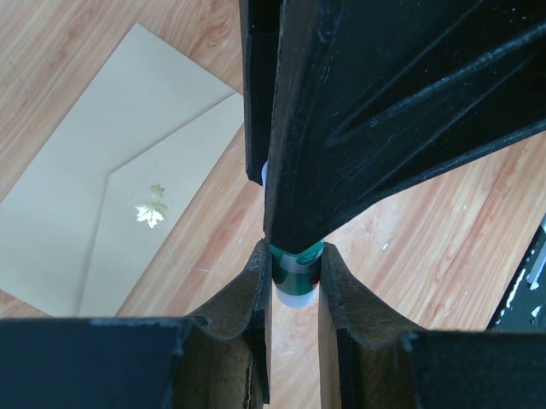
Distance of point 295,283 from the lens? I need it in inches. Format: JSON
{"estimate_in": 5.2}

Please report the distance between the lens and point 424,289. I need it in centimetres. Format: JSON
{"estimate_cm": 33.4}

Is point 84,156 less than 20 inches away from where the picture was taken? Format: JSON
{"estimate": true}

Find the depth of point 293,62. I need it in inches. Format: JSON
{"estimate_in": 2.5}

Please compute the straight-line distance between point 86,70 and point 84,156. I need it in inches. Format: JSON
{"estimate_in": 2.6}

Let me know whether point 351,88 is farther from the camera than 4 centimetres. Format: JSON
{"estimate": true}

